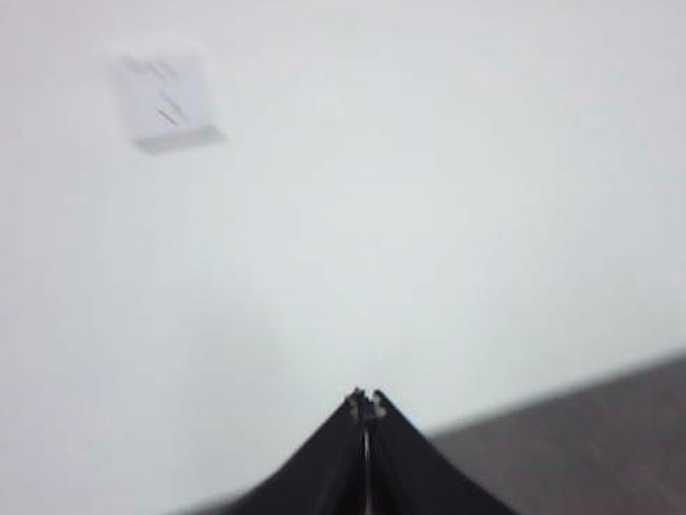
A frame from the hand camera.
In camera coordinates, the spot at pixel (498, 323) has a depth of 80.8 cm.
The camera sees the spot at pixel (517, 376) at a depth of 83.0 cm.
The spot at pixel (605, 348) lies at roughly 83.9 cm from the camera.
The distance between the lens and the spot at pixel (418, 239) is 76.0 cm.
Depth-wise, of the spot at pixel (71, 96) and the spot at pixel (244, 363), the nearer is the spot at pixel (71, 96).
